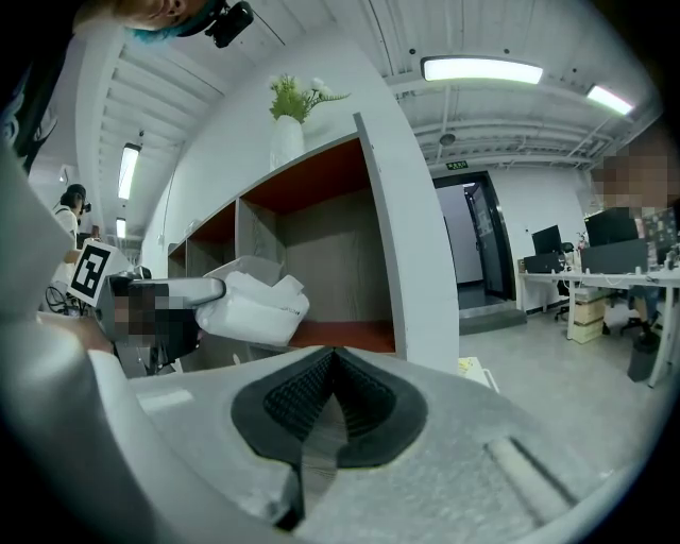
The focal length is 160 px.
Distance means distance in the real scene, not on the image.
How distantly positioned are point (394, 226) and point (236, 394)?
0.304 meters

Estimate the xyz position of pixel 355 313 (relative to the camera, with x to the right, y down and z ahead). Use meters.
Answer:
(0.032, 0.086, 0.310)

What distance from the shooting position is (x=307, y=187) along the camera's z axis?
0.912 feet

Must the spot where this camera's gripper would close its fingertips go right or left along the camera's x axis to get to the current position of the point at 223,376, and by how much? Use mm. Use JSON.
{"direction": "left", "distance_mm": 48}

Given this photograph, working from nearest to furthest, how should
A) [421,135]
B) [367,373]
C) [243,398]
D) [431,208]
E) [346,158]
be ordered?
1. [243,398]
2. [367,373]
3. [346,158]
4. [431,208]
5. [421,135]

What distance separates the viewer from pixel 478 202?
2.479 m

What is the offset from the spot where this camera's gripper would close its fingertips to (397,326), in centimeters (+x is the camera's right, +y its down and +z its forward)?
(6.7, 0.4, 4.7)

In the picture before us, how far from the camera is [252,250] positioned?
0.948 feet

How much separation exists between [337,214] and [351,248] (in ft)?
0.263

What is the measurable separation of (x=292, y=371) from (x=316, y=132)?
519 mm

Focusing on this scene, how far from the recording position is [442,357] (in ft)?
0.801

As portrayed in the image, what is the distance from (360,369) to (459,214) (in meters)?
3.845

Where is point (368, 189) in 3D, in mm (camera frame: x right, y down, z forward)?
(58, -163, 302)

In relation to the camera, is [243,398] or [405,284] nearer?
[243,398]

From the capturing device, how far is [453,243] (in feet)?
9.373

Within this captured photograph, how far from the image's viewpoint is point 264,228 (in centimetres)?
32.2

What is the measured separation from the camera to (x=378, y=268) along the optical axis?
0.962 feet

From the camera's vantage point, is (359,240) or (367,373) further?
(359,240)

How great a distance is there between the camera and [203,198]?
62.1 cm

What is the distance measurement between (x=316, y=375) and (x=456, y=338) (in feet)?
0.904

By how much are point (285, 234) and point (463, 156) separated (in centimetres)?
344.7

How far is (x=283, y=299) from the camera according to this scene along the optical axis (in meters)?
0.185

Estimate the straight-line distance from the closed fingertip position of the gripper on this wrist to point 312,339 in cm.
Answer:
14.0

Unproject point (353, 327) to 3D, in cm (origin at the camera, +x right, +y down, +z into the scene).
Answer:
(2.4, 10.0, 27.2)

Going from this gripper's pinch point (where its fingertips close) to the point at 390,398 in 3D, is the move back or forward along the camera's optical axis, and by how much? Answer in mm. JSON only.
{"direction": "back", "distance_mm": 50}

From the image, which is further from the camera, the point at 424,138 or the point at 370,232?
the point at 424,138

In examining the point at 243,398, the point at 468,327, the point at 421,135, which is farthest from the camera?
the point at 468,327
